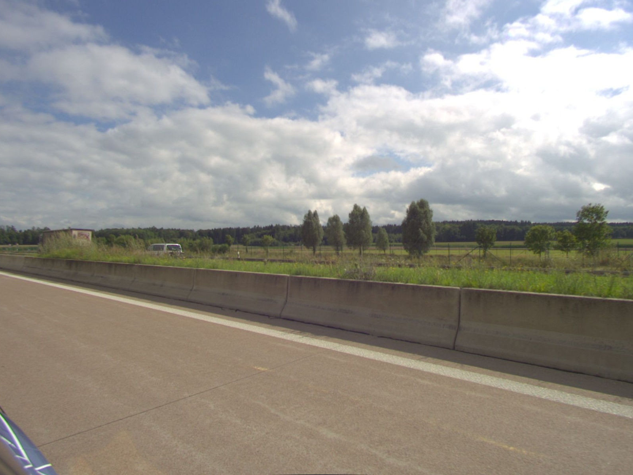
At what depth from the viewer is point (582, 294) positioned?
4.64 m

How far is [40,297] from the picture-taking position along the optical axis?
1123 centimetres

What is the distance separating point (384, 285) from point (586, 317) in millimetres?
2690

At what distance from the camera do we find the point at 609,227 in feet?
143

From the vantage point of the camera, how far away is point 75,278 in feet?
51.9

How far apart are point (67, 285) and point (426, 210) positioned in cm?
7035

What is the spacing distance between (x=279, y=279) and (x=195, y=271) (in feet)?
10.3

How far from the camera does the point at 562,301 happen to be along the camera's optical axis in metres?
4.62

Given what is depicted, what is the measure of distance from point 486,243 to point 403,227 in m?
16.5

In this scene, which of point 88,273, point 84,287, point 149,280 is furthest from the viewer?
point 88,273

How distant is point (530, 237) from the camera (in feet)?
188

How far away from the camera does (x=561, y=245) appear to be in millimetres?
53089

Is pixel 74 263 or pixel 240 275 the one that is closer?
pixel 240 275

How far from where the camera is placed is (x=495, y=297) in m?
5.11

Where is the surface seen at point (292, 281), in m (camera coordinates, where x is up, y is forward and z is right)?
(-0.83, 7.71, -0.47)

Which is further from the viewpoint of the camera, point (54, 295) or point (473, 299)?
point (54, 295)

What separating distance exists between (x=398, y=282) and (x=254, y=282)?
11.3 feet

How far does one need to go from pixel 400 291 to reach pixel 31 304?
937 centimetres

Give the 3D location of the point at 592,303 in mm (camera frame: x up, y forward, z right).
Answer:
(-724, 4404, 3124)

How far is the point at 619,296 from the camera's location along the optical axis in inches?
173

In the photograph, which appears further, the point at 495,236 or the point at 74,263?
the point at 495,236

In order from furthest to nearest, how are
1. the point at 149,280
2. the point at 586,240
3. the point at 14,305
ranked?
the point at 586,240 > the point at 149,280 > the point at 14,305

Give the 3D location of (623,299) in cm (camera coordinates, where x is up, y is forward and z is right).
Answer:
(-65, 421, 333)
